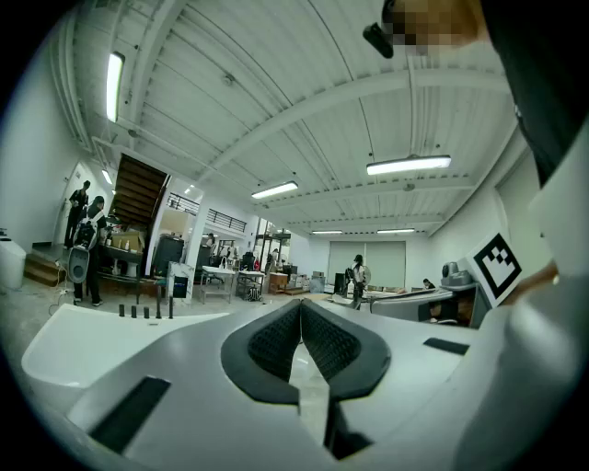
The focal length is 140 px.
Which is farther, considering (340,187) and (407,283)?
(407,283)

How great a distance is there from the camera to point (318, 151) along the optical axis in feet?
6.39

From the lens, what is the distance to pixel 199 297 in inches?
113.50

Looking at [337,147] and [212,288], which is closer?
[337,147]

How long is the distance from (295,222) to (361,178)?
10.695ft

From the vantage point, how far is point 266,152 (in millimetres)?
2098

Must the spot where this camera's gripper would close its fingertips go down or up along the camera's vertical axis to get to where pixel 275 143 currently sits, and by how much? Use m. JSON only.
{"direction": "up", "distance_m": 1.483}

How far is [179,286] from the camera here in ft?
7.08

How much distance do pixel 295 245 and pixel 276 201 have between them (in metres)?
2.72

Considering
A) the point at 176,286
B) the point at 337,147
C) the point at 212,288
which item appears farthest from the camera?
the point at 212,288

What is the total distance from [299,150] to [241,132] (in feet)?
3.04

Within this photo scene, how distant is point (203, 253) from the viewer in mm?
3269

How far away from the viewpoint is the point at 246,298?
3629 millimetres

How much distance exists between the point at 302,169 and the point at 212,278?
3767 millimetres

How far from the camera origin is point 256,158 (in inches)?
89.60

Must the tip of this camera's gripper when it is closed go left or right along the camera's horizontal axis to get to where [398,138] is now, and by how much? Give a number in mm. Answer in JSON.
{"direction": "right", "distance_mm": 1318}

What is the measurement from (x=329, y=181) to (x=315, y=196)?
58.4 centimetres

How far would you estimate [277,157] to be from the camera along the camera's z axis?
220.4 centimetres

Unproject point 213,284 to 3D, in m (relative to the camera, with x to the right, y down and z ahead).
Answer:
(-2.463, 1.415, 3.582)

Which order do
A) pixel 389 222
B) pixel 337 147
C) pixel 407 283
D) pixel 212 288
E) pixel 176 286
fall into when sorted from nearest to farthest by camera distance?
pixel 337 147, pixel 176 286, pixel 212 288, pixel 389 222, pixel 407 283

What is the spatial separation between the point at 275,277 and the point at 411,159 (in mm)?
5016

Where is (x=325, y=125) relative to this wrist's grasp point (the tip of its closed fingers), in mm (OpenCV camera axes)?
(348, -1477, 1379)

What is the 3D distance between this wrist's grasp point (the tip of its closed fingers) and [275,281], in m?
5.25

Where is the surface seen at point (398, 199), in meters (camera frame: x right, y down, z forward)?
(2.357, -0.876, 2.796)

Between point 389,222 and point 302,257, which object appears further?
point 302,257

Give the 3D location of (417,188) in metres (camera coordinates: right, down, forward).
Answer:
(2.174, -0.878, 1.990)

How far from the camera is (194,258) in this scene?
2807 mm
